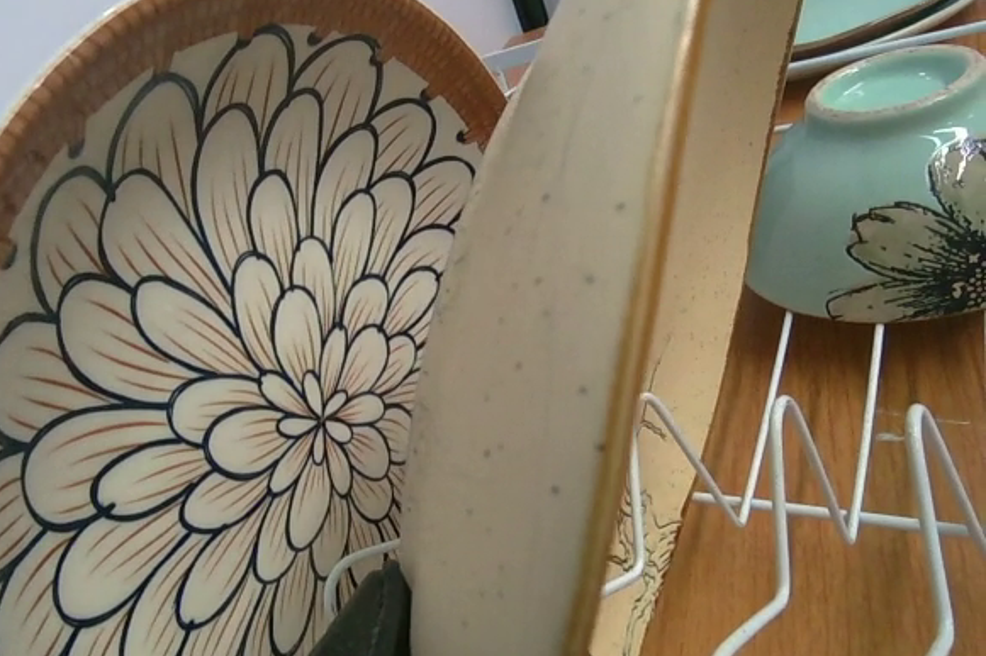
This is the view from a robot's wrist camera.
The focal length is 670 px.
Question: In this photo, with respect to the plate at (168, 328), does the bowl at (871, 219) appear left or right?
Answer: right

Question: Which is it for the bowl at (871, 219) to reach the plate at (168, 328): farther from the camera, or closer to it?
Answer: closer

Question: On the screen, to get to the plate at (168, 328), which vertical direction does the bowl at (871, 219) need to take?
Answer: down

